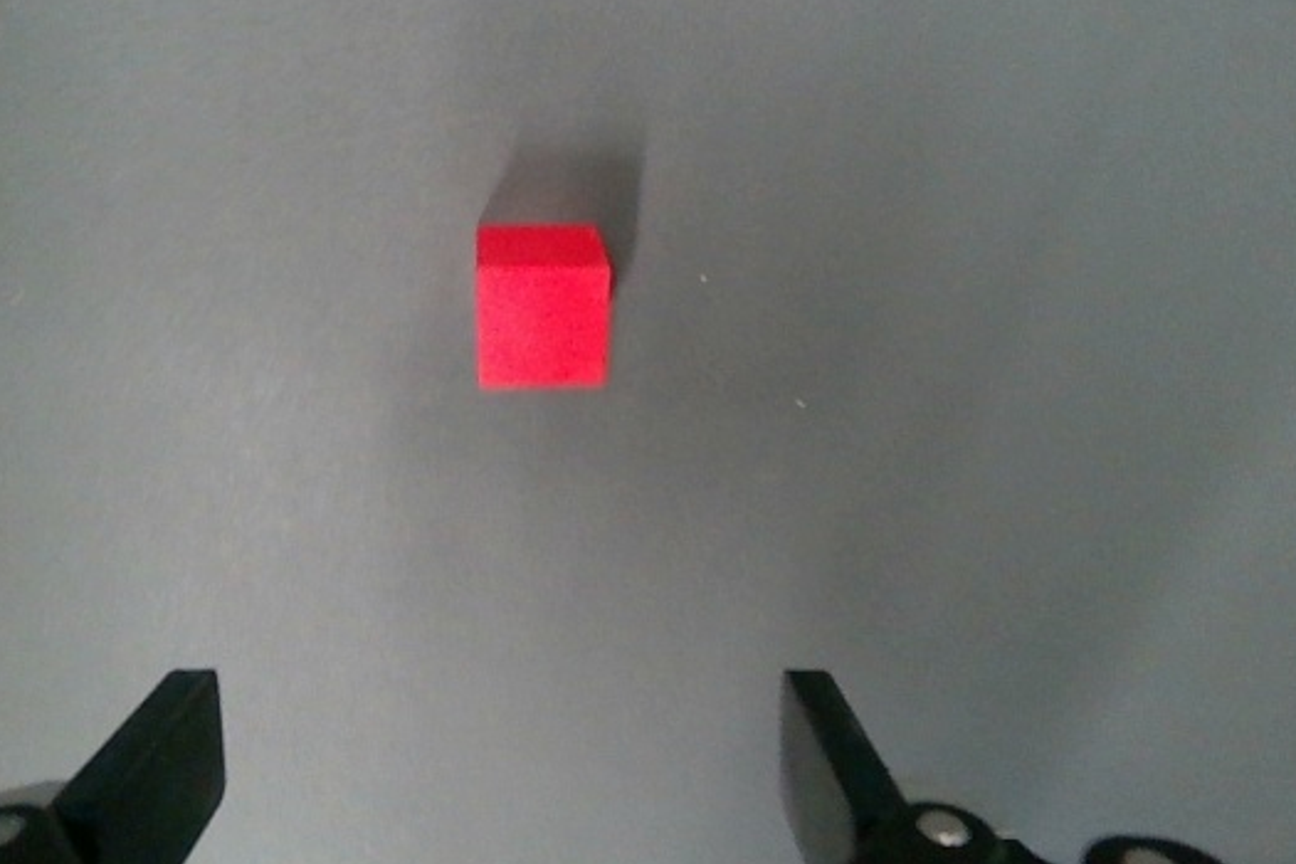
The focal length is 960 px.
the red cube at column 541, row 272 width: 3.4 cm
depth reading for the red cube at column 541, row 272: 24.8 cm
